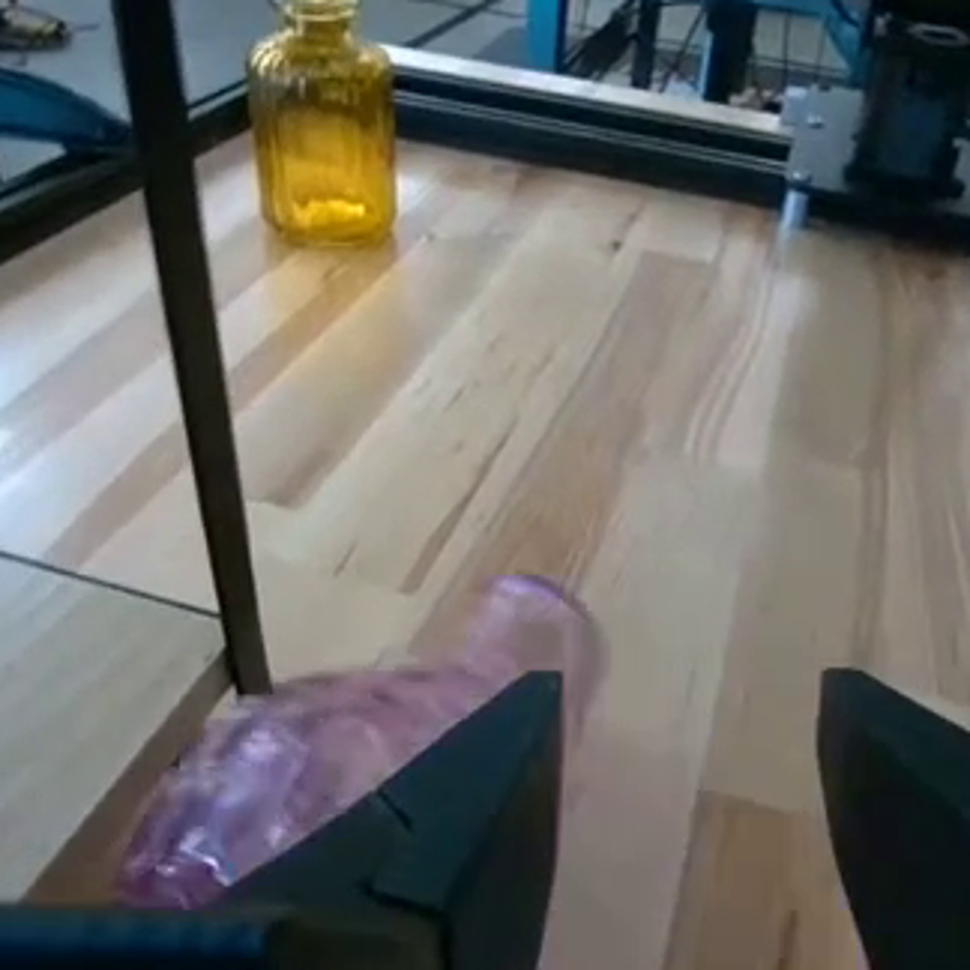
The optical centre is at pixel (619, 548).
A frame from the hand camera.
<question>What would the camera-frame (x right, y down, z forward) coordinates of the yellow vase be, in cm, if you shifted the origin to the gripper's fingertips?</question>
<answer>(-13.7, -22.0, 29.8)</answer>
